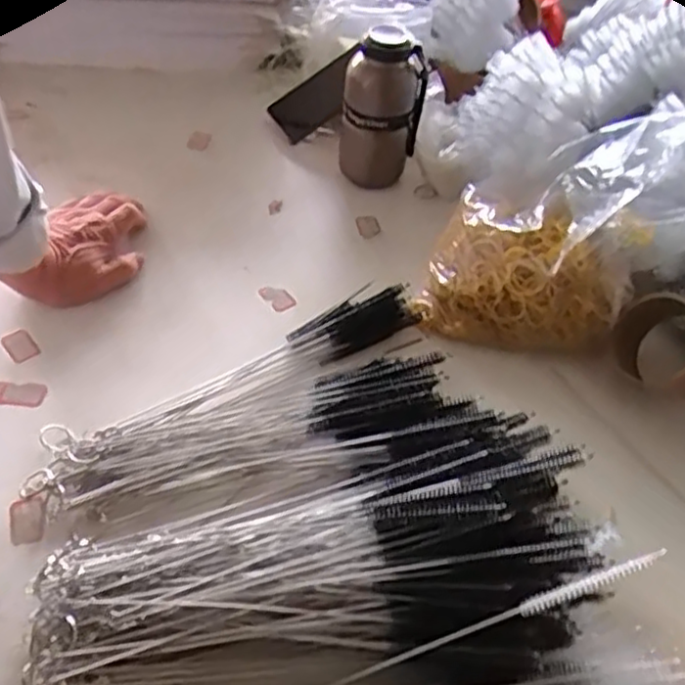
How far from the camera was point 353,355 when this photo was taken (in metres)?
0.654

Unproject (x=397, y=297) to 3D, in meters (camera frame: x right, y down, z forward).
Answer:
(0.054, -0.043, 0.708)

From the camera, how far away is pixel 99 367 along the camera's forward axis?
25.28 inches

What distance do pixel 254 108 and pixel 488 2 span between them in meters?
0.325

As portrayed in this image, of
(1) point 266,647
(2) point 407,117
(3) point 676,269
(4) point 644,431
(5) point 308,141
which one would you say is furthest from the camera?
(5) point 308,141

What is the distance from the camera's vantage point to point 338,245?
86.5cm

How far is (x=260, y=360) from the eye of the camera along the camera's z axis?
2.144ft

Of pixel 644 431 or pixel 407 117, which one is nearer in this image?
pixel 644 431

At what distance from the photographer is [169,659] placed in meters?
0.436

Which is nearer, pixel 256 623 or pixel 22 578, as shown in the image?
pixel 256 623

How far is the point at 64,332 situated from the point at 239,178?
0.363 metres

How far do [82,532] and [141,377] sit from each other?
0.157m

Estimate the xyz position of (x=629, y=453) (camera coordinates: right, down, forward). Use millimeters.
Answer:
(243, 94, 616)

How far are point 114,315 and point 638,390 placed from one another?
0.476 m

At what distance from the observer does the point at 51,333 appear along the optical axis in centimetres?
65.1

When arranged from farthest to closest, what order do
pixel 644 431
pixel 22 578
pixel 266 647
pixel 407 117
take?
1. pixel 407 117
2. pixel 644 431
3. pixel 22 578
4. pixel 266 647

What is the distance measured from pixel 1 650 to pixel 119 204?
1.377 ft

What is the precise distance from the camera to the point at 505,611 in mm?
422

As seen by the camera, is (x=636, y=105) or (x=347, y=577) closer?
(x=347, y=577)

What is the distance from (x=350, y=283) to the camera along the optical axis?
852 mm

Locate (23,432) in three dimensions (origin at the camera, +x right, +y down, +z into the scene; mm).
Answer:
(-255, 72, 583)

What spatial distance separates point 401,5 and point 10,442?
2.500 feet

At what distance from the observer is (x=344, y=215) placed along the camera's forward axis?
2.835 feet
